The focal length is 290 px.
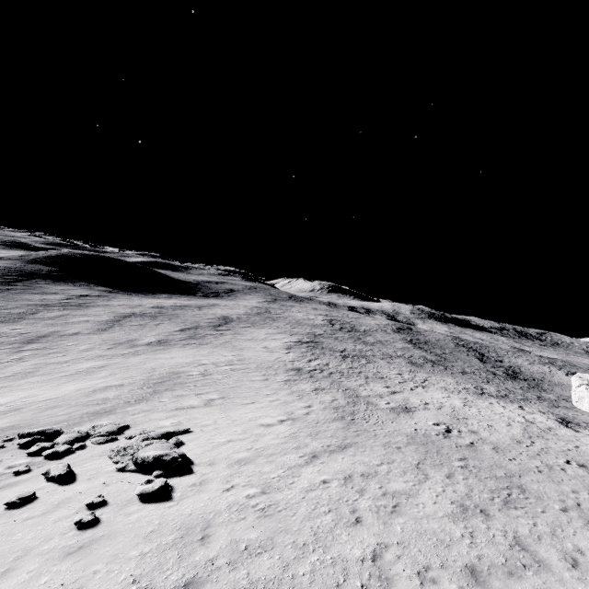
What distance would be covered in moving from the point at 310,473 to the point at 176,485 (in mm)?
4668

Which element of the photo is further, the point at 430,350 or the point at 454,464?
the point at 430,350

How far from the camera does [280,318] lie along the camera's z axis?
7456 centimetres

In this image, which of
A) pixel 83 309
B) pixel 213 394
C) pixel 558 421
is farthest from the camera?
pixel 83 309

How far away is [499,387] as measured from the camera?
1620 inches

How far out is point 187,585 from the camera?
6.06m

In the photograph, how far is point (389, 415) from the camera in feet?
63.1

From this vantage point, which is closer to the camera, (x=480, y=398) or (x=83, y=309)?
(x=480, y=398)

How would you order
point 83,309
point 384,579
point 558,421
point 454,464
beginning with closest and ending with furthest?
1. point 384,579
2. point 454,464
3. point 558,421
4. point 83,309

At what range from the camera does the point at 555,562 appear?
720cm

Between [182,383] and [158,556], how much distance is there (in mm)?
19842

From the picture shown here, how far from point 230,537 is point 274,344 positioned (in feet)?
132

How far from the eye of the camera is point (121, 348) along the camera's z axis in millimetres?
38250

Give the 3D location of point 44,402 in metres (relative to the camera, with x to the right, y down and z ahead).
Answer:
(-17.75, 7.68, 20.92)

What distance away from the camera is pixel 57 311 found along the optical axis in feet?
180

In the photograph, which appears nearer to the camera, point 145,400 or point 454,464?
point 454,464

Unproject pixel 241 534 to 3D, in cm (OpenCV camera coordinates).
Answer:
(-135, 614, 754)

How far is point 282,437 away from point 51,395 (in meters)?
19.8

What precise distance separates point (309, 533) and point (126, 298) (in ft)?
265

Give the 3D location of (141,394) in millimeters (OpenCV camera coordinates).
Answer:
(-11609, 7565, 22312)

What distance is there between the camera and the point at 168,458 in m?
11.0

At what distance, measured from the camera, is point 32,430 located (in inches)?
577

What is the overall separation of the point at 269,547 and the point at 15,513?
7820mm
